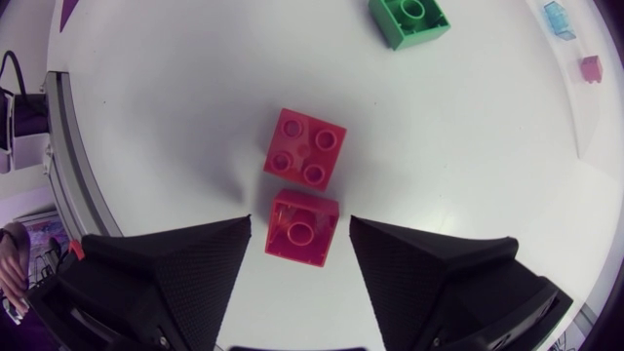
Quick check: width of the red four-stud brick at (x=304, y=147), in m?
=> 0.031 meters
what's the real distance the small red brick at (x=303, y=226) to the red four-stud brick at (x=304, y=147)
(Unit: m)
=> 0.040 meters
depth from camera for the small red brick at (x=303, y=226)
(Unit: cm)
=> 11.0 centimeters
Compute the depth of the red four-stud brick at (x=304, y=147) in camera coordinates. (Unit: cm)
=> 10.1 centimeters
